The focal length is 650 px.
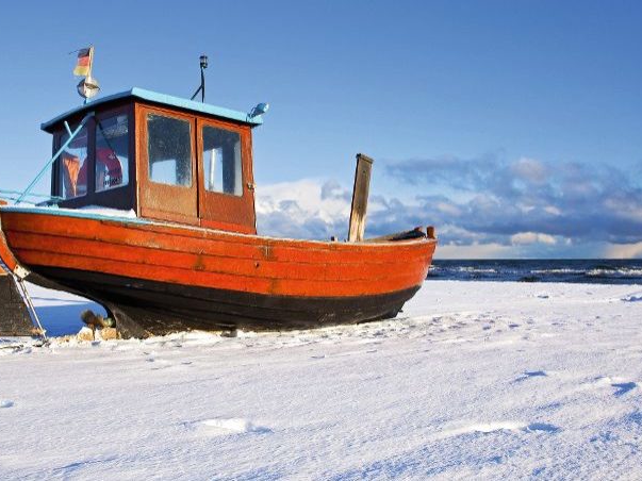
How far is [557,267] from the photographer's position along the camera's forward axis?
43.2 m

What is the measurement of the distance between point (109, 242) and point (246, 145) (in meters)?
2.06

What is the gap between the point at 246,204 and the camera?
21.1ft

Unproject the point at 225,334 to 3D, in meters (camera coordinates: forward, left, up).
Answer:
(6.06, 0.91, -0.89)

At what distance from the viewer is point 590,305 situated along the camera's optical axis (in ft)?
32.8

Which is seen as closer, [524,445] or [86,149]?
[524,445]

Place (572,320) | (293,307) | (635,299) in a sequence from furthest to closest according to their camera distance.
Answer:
(635,299), (572,320), (293,307)

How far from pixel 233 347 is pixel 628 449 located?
3432 mm

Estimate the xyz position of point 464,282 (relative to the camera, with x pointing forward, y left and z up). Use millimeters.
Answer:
(20787, -4474, -1319)

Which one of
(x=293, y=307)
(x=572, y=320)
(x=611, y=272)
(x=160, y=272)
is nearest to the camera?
(x=160, y=272)

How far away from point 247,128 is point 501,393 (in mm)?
4186

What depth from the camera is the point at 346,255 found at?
6.61 meters

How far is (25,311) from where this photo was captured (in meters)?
5.09

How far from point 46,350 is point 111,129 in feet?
7.03

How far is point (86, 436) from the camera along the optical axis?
2339 mm

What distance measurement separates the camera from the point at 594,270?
3340cm

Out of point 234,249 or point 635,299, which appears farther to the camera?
point 635,299

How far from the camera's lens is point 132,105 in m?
5.66

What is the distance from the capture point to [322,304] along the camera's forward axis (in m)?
6.51

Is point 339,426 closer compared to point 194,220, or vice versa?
point 339,426

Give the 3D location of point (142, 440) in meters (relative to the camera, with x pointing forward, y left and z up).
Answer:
(2.31, 0.65, -0.73)

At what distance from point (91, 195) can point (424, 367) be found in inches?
144

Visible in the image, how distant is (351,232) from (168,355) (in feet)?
12.9
